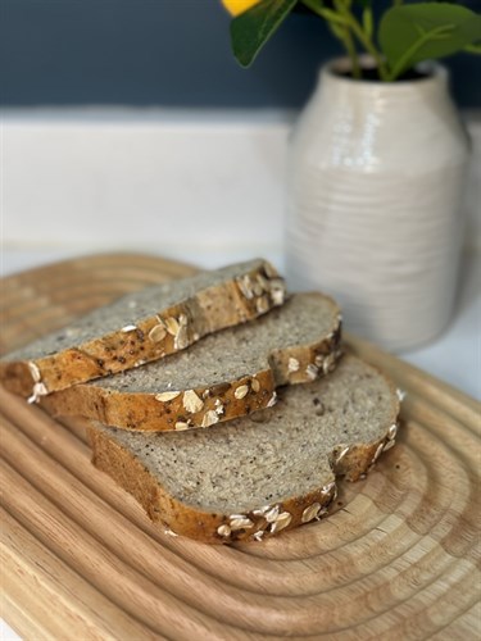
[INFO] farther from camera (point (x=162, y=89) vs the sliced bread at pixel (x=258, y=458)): point (x=162, y=89)
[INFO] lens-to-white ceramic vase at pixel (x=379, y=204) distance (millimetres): 669
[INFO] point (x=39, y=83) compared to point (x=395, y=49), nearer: point (x=395, y=49)
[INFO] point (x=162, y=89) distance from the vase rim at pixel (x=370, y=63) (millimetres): 126
